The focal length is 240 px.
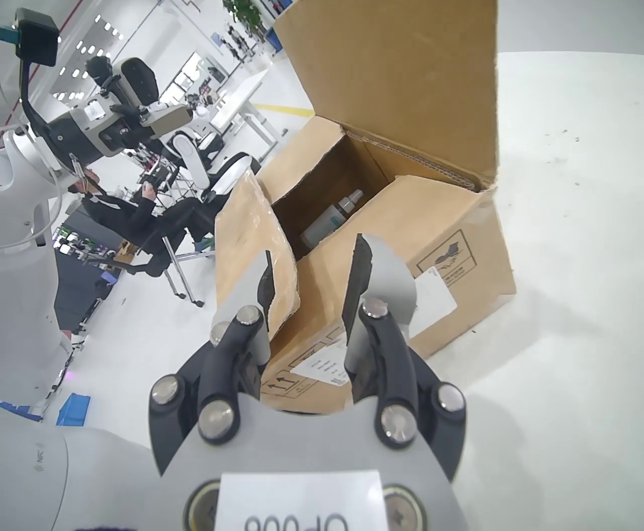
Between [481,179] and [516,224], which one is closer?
[481,179]

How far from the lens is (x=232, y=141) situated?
4301 mm

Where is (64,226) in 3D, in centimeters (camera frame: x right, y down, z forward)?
(-400.2, -53.4, 380.7)

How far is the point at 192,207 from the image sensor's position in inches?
78.88

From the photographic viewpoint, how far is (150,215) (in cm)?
176.3

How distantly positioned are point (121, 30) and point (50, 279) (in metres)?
7.278

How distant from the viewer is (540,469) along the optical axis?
158 millimetres

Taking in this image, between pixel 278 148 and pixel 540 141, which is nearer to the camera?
pixel 540 141

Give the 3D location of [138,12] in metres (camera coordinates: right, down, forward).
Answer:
(-3.470, -5.076, 4.480)

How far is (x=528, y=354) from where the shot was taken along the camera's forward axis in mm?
196

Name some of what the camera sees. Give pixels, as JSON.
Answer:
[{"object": "bottle", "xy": [330, 219]}]

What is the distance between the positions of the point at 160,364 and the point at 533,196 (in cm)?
243.9

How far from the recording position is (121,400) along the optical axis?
2.038m

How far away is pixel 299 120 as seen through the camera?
2671mm

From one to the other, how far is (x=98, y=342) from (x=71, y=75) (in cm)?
568.5

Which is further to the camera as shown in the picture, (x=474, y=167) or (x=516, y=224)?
(x=516, y=224)

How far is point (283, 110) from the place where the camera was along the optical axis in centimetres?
322.9

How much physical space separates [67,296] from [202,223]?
11.621 feet
